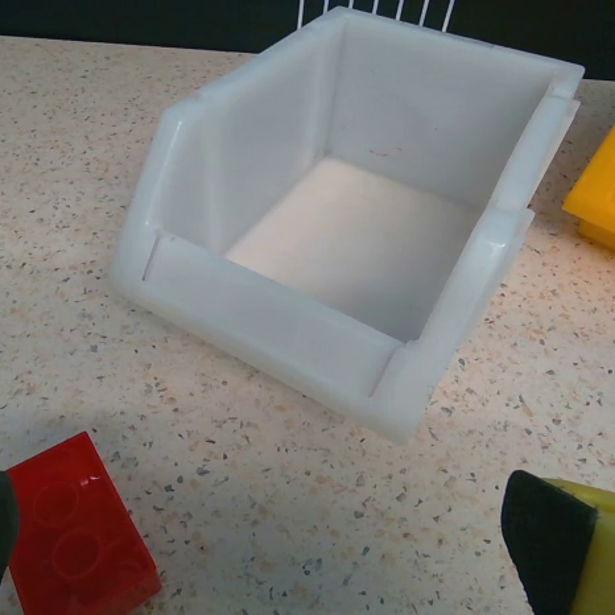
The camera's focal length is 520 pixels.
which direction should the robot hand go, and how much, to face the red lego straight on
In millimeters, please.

46 mm to the left and 44 mm down.

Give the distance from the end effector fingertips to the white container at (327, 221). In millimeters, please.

I estimate 198 mm.

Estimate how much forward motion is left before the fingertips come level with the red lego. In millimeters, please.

20 mm along the approach axis.

